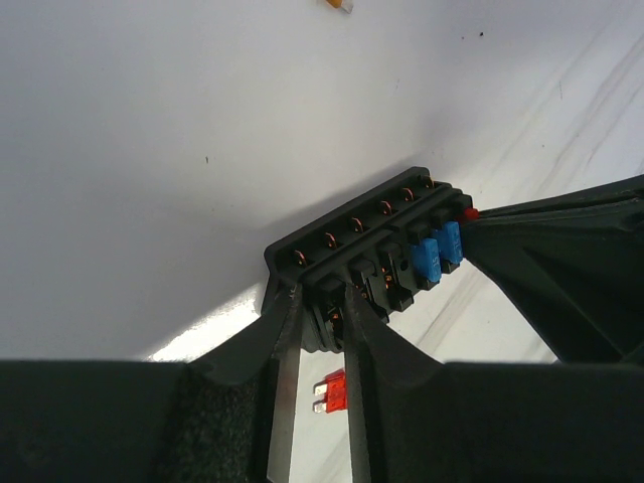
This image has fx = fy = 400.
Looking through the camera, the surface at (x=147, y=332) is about 5 in away.
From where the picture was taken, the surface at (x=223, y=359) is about 3 in away.
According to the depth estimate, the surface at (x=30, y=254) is 4 in from the camera.
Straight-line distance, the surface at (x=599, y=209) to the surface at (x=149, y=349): 6 in.
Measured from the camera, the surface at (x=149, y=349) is 5 in away.
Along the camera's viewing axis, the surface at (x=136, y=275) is 5 in out.
